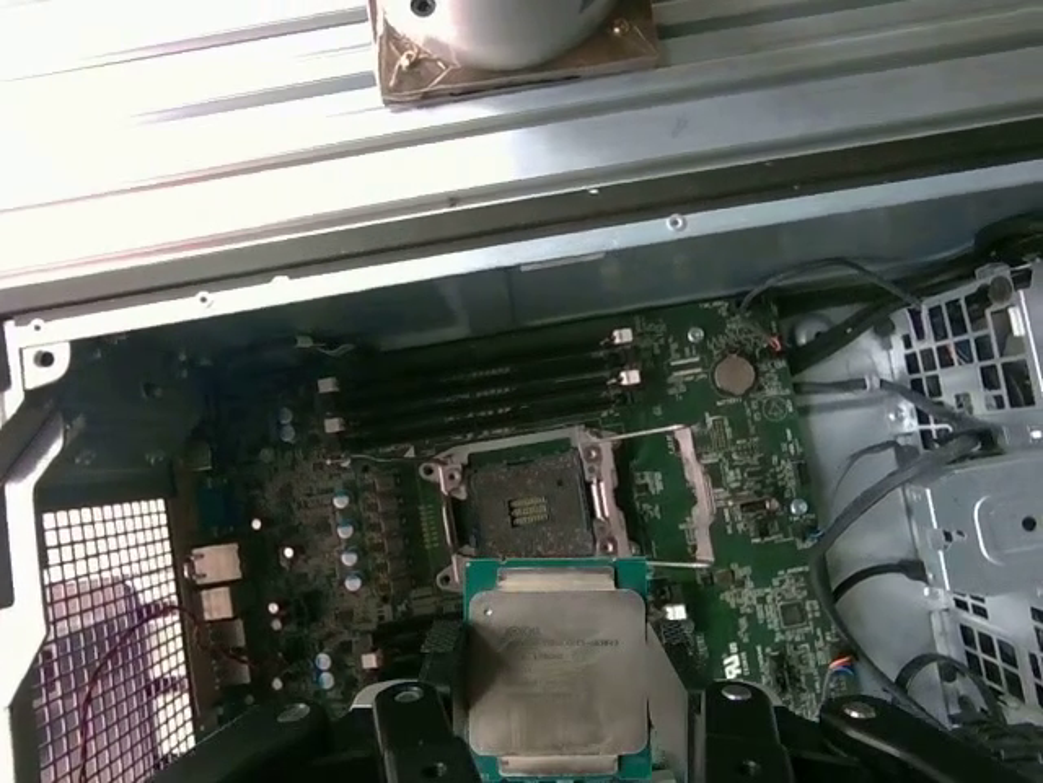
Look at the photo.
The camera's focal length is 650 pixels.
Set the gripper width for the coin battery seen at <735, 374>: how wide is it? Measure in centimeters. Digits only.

2.1

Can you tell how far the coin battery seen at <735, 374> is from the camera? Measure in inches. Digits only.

12.8

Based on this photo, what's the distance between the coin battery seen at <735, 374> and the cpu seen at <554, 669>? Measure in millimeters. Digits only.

212

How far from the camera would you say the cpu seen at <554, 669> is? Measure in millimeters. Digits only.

156

